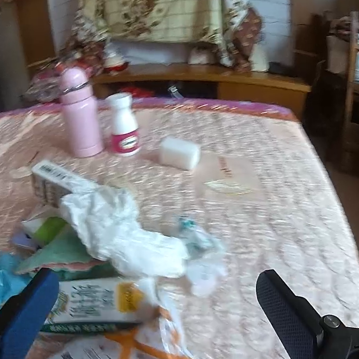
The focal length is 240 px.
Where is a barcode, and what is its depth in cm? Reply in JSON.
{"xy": [50, 178], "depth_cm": 26.1}
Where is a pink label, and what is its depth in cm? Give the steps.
Position in the image: (125, 142)
Endpoints: (111, 145), (139, 140)
Apparent size = sqrt((139 - 111)^2 + (145 - 140)^2) = 28 px
Physical size ≈ 4.9 cm
Distance from the camera = focal length * physical size / apparent size = 240 * 4.9 / 28 = 42.0 cm
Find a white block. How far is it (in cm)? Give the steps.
Position in the image: (179, 152)
Endpoints: (158, 148), (200, 158)
Apparent size = sqrt((200 - 158)^2 + (158 - 148)^2) = 43 px
Physical size ≈ 6.6 cm
Distance from the camera = focal length * physical size / apparent size = 240 * 6.6 / 43 = 36.8 cm
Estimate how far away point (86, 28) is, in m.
1.21
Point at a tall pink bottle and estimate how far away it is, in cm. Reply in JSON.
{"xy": [79, 112], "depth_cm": 37.7}
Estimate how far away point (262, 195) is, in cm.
31.4
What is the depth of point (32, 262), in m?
0.19
